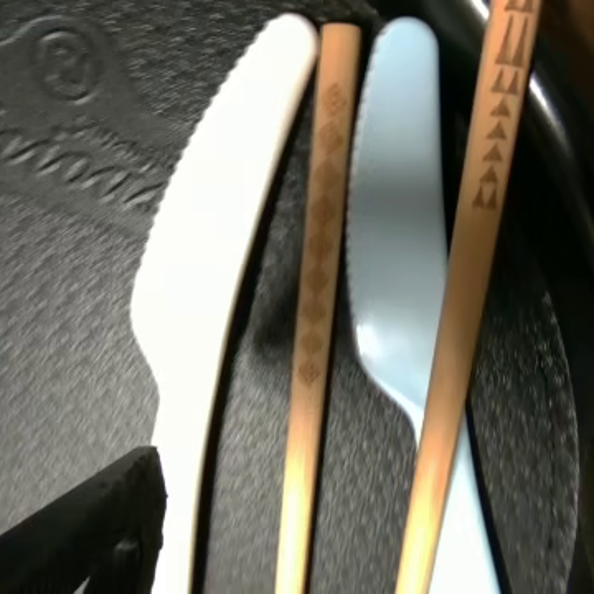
What does the arm have to do, in the gripper's frame, to bring its fingertips to the chopstick @ (510,47)? -> Right: 2.2 cm, up: 7.2 cm, forward: 2.0 cm.
